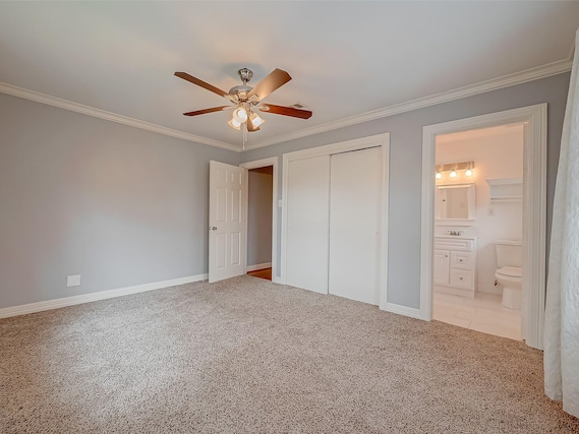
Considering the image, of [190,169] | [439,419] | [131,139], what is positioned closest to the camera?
[439,419]

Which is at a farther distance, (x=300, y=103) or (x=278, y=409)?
(x=300, y=103)

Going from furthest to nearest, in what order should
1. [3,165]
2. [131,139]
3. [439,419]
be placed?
[131,139], [3,165], [439,419]

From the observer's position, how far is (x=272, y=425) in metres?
1.36

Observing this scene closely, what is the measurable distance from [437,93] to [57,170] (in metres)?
4.28

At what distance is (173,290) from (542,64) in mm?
4669

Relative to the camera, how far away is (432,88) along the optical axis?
262 cm

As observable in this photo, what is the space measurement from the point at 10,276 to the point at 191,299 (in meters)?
1.86

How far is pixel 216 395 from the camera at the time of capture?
61.8 inches

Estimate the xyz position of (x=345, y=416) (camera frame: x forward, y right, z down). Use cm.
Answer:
(145, 31, 111)

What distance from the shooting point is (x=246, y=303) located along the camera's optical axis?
322 centimetres

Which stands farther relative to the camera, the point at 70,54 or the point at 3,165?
the point at 3,165

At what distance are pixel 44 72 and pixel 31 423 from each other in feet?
9.07

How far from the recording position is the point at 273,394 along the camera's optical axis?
159 centimetres

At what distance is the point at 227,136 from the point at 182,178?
985 mm

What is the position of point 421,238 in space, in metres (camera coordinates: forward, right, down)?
(2.85, 1.43, 0.23)

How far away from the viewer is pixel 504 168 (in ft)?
12.7

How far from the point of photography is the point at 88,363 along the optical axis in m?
1.87

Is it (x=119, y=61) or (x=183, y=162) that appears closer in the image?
(x=119, y=61)

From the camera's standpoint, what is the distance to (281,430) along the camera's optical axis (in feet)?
4.36

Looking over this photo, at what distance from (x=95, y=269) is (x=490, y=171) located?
5.68 m

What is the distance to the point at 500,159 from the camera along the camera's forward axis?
3924 mm

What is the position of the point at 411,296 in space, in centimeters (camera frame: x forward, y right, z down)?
(293, 135, 88)
